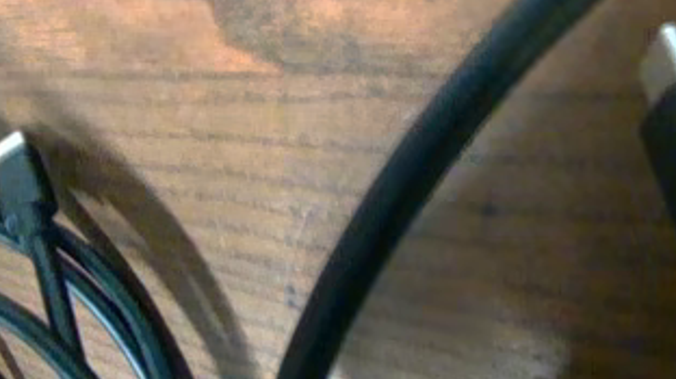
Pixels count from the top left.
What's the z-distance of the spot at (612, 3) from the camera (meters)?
around 0.081 meters

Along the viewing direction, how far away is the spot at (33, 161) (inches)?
around 5.6 inches

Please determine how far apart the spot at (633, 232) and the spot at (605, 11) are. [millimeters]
around 26 millimeters

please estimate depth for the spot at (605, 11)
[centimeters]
around 8.1 centimeters

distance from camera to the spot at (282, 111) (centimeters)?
around 11.0 centimeters

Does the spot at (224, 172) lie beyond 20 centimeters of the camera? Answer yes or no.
no

